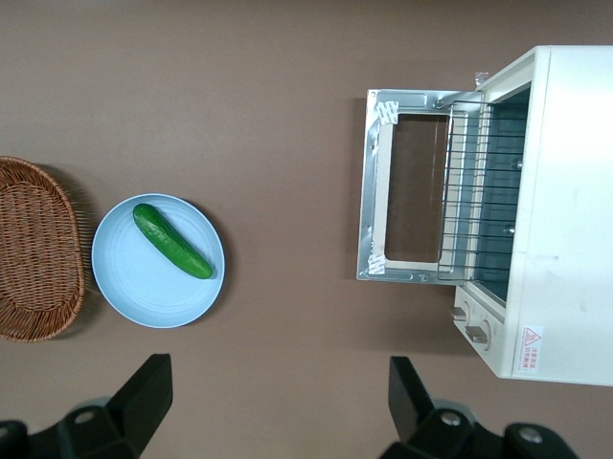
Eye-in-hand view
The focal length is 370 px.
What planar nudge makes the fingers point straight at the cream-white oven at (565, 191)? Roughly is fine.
Centering the claw on the cream-white oven means moving it 27 cm right and 6 cm up.

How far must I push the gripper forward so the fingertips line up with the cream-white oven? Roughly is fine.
The fingertips would draw level with the cream-white oven after a forward move of 23 cm.

